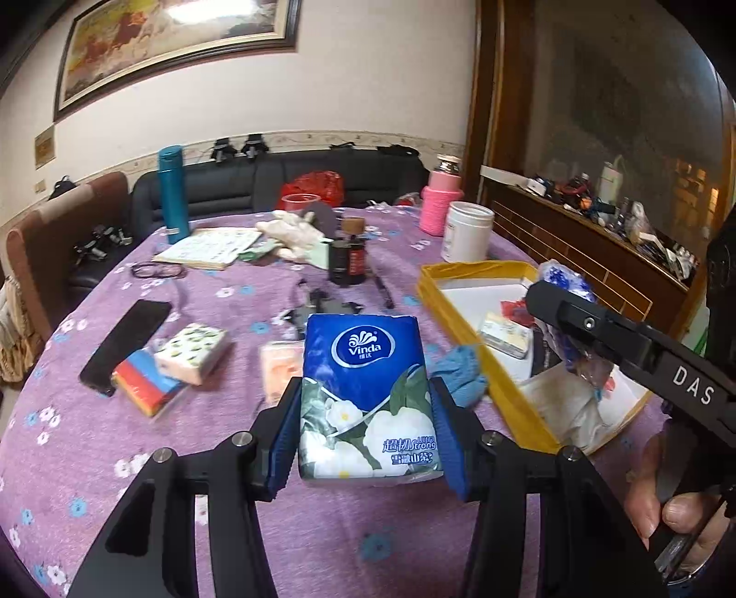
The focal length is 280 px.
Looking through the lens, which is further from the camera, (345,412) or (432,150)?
(432,150)

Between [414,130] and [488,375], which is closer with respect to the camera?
[488,375]

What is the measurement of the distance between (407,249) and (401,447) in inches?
19.09

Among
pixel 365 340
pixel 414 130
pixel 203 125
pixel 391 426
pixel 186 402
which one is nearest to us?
pixel 391 426

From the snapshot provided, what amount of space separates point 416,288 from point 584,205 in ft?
3.151

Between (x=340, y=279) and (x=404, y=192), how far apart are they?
1.349 metres

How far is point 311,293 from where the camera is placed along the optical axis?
0.287 metres

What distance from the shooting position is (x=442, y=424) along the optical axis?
0.297 feet

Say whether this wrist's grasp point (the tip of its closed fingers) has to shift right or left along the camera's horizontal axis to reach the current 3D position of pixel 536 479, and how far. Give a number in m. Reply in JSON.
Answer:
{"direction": "right", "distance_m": 0.048}

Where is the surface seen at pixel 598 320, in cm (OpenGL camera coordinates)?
(9.6, -0.5, -8.8)

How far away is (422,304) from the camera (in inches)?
14.89

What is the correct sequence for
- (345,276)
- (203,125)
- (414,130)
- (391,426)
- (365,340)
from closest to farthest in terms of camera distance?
(391,426) < (365,340) < (345,276) < (203,125) < (414,130)

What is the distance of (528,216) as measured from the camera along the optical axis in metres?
1.058

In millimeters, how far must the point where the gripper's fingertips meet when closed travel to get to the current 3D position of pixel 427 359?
176

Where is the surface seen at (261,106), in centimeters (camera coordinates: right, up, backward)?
(-62.2, 120.5, -127.0)

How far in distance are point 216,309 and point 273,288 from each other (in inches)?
3.38

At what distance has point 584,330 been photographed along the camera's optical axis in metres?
0.093

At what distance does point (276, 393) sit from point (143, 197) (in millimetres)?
1673

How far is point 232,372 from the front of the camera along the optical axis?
0.257 meters

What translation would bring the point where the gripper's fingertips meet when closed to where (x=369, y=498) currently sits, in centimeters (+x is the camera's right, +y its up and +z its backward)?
(0.2, -10.2, -4.1)

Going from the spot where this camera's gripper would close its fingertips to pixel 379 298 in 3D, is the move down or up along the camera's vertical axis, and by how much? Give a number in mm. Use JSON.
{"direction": "up", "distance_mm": 49}

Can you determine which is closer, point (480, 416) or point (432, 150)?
point (480, 416)

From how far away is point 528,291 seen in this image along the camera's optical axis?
0.126 meters

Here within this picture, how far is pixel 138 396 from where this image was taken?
193 mm

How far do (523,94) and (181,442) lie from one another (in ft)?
6.176

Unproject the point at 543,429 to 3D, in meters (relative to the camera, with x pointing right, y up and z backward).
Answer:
(0.142, -0.096, -0.179)

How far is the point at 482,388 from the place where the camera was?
239 millimetres
